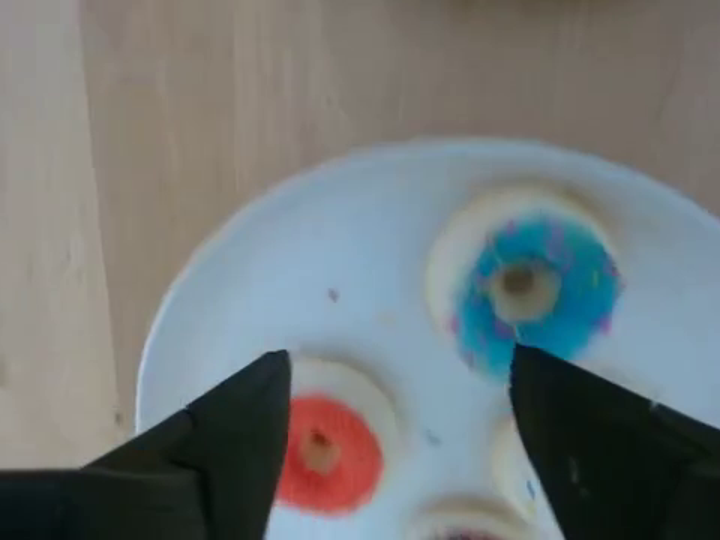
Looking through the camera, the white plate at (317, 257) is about 0.147 metres away.
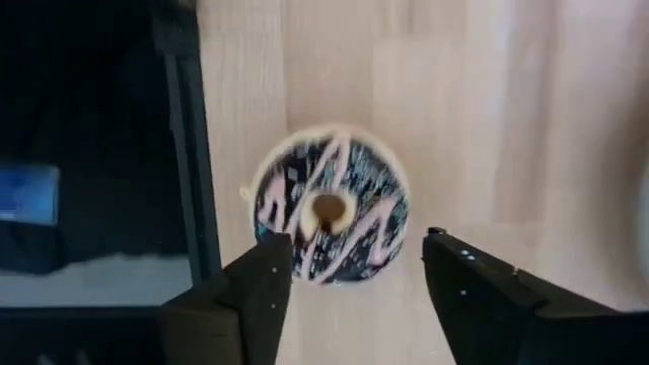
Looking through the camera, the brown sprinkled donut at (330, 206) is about 0.153 metres away.
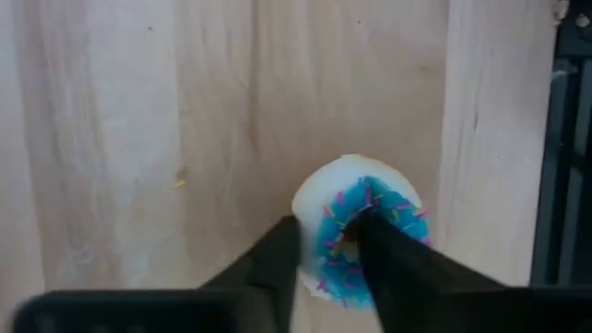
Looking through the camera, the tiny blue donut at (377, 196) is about 0.098 metres away.
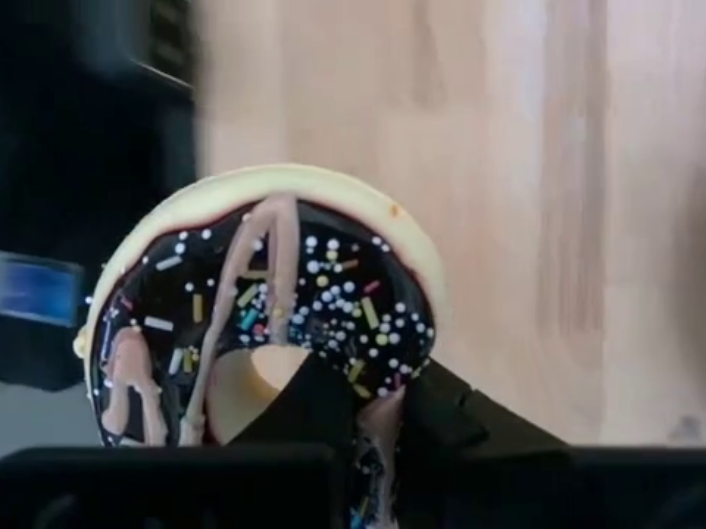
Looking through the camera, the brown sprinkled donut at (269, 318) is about 0.079 metres away.
